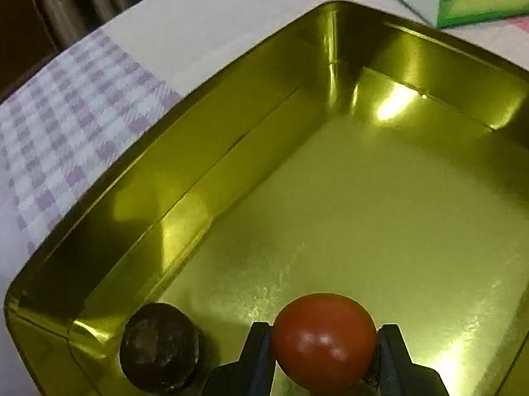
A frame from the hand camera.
Q1. Sweeping a vertical line from the image's left edge toward its right, would it reach the dark round fruit at 159,345 before the red tomato at 322,334?
A1. yes

Q2. Seen from the camera, does reaching the dark round fruit at 159,345 from its right put the hand between the red tomato at 322,334 and the dark round fruit at 159,345?
A2. yes

